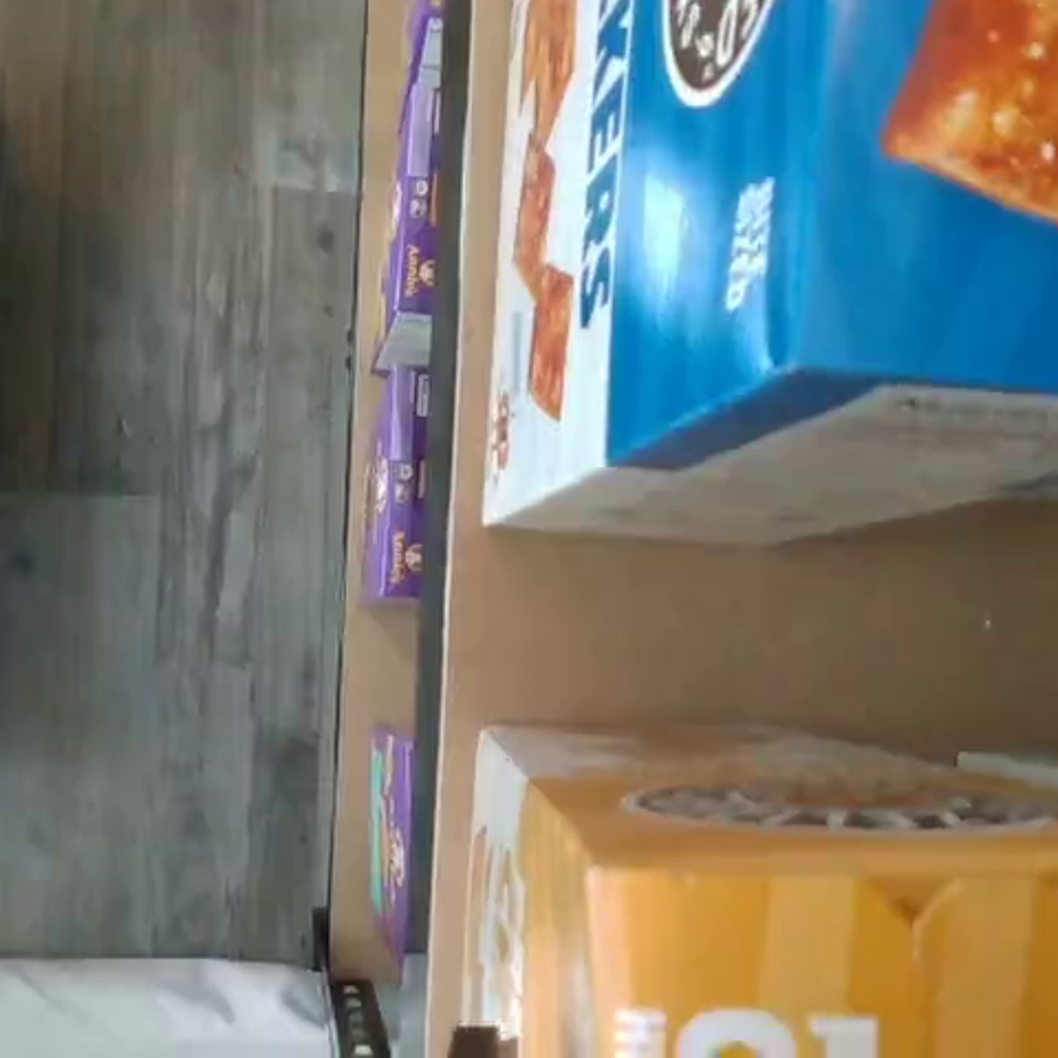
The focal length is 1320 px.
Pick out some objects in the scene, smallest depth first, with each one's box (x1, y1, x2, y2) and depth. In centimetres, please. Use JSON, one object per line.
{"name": "purple box", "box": [364, 368, 430, 602], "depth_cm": 77.9}
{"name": "purple box", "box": [375, 0, 443, 373], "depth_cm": 78.8}
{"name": "purple box", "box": [370, 727, 414, 968], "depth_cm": 82.7}

